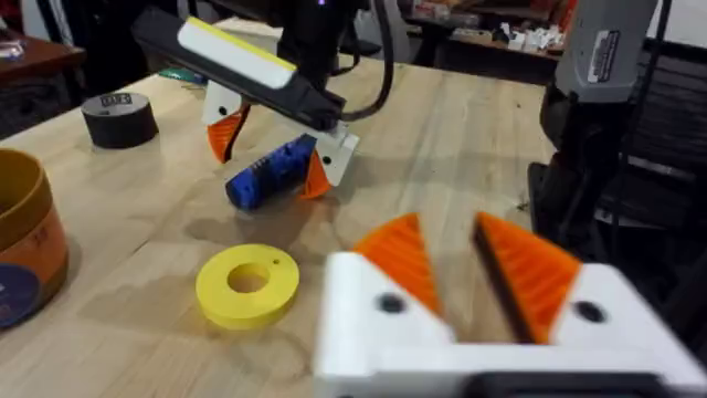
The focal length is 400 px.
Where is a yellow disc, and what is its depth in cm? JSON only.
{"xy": [249, 275], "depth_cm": 37.4}
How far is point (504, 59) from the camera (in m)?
1.789
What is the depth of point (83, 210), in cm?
44.4
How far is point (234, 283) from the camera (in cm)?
36.5
